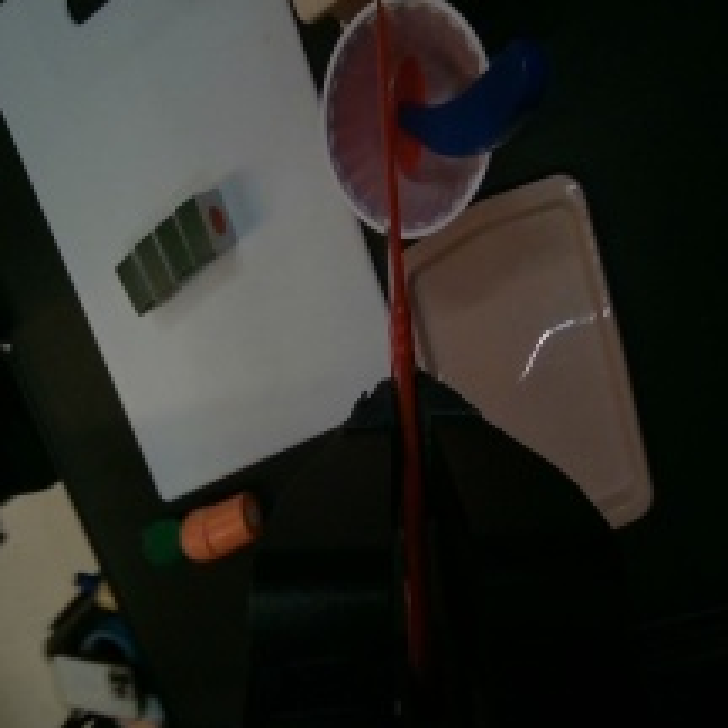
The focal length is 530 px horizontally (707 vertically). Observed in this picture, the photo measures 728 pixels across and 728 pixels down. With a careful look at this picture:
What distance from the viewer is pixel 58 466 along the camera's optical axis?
0.55 meters

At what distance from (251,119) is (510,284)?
0.725 feet

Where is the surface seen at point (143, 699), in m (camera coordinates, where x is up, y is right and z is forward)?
(-0.282, -0.247, 0.602)

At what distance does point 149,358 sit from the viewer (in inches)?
19.13

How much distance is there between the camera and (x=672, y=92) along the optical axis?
0.33 metres

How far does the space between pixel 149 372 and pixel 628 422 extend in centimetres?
41.0

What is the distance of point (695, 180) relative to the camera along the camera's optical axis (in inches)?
13.52

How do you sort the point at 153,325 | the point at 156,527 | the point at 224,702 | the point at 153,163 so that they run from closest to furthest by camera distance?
the point at 153,163 < the point at 153,325 < the point at 156,527 < the point at 224,702

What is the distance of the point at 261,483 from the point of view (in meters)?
0.49

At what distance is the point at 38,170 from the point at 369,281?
0.30 m

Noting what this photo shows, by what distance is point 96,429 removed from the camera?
0.52 m

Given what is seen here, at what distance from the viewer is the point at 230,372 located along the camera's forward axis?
1.538 feet

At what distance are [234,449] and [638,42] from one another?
15.76 inches

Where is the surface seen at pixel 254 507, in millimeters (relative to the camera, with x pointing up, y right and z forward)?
(-98, -100, 488)

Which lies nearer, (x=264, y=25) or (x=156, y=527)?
(x=264, y=25)

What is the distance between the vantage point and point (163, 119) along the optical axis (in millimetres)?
424

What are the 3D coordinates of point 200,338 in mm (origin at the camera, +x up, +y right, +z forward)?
(17, -144, 468)

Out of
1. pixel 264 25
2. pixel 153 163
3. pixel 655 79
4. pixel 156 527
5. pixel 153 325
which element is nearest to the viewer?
pixel 655 79

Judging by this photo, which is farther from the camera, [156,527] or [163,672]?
[163,672]

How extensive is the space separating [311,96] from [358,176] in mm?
101

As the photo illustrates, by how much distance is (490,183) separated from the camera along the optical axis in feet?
1.24

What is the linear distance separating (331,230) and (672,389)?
272mm

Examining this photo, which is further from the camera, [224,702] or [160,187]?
[224,702]
